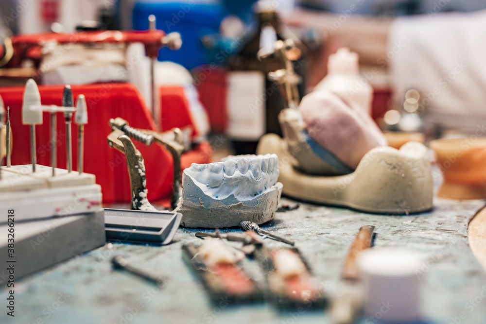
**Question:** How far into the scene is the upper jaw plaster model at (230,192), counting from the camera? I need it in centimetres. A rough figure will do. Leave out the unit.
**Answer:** 40

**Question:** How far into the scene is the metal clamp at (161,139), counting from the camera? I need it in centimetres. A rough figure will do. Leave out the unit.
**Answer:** 43

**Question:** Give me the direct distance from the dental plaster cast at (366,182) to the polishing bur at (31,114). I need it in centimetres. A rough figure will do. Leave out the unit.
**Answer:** 21

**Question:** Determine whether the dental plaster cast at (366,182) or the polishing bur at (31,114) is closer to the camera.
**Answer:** polishing bur

